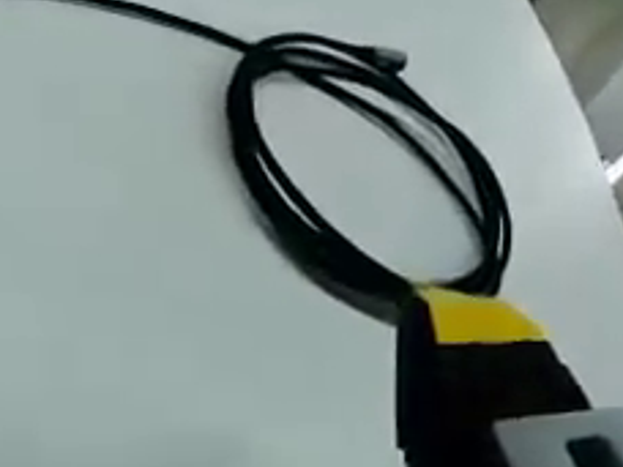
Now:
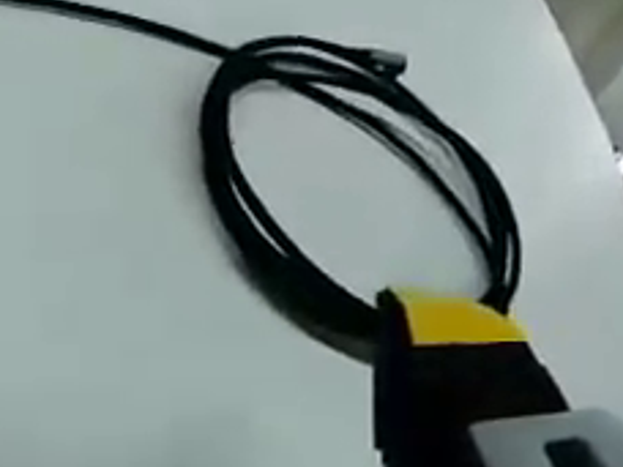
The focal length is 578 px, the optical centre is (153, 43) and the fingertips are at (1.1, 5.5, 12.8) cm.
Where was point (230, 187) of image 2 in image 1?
[264, 173]
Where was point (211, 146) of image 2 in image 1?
[240, 135]
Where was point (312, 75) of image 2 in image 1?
[323, 68]
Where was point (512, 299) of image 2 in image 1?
[502, 274]
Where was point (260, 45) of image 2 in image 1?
[276, 40]
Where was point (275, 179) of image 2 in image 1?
[301, 168]
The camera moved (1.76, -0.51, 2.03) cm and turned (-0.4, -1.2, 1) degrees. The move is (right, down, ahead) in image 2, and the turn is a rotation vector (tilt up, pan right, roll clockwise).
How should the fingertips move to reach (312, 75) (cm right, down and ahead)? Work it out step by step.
In image 1: (323, 68)
Lens distortion: small
Without the rotation = (323, 68) rotated by (0.4, 1.2, -1) degrees = (337, 61)
Disparity in x = 337 - 312 = 25 px
Pixels from centre = 337 - 153 = 184 px
Depth = (focal length * move right - pixels from centre * move ahead) / disparity = (578 * 1.76 - 184 * 2.03) / 25 = (1017.28 - 373.52) / 25 = 643.76 / 25 = 25.8 cm
Right of the camera: about 7.3 cm
Down from the camera: about 1.4 cm
From the fingertips = (right, down, depth) - fingertips = (7.3, 1.4, 25.8) - (1.1, 5.5, 12.8) = (6.2, -4.1, 13.0) cm
Is that point where the fingertips would close? no
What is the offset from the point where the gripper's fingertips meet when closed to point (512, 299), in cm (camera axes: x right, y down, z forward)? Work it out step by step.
In image 1: (502, 274)
Lens distortion: too large to triangulate
Depth: about 18.1 cm
Right of the camera: about 14.3 cm
Down from the camera: about 10.2 cm
From the fingertips = (right, down, depth) - fingertips = (14.3, 10.2, 18.1) - (1.1, 5.5, 12.8) = (13.2, 4.7, 5.3) cm
Is that point where the fingertips would close? no
